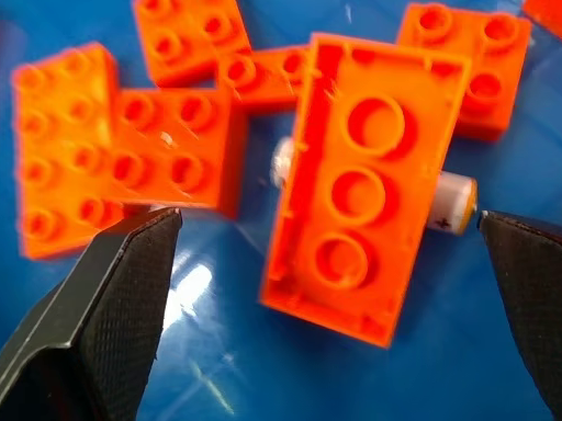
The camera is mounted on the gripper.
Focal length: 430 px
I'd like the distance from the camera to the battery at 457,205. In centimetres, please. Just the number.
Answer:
10.4
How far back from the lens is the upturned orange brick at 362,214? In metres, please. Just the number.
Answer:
0.098
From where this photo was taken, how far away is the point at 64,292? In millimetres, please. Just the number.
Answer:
65
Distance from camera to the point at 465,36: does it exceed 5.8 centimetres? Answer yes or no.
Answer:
yes
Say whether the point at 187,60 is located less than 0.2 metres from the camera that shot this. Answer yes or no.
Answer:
yes
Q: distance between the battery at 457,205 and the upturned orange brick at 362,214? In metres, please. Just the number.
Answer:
0.024
